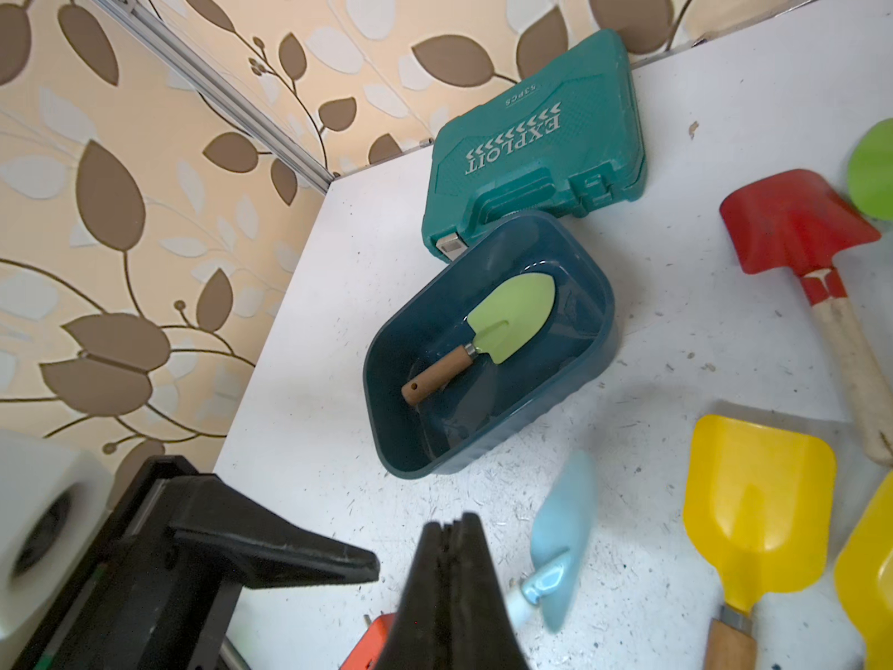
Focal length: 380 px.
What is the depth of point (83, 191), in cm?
56.9
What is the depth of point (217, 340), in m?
0.715
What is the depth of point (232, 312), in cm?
73.5
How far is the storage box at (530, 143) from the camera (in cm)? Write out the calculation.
True span ≈ 23.4 cm
Opposite edges: (430, 177), (636, 109)
Span in pixels = √((636 - 430)² + (177 - 109)²) = 217 px
Distance from the camera = focal length · true span / span in pixels = 380 · 23.4 / 217 = 41.0 cm
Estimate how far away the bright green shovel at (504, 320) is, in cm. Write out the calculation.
True span ≈ 17.8 cm
Opposite edges: (419, 402), (551, 276)
Span in pixels = √((551 - 419)² + (402 - 276)²) = 182 px
Distance from the camera = focal length · true span / span in pixels = 380 · 17.8 / 182 = 37.2 cm
